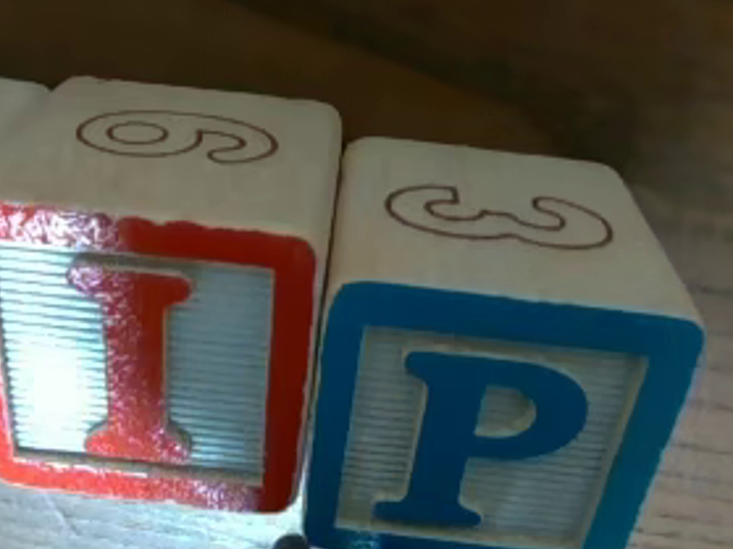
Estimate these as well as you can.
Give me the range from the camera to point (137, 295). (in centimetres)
6.6 centimetres
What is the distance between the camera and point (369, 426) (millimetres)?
71 millimetres
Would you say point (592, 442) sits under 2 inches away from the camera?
No
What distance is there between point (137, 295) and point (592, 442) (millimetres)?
39 millimetres
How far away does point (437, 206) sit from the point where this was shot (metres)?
0.078 metres
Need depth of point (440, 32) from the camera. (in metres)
0.086 metres
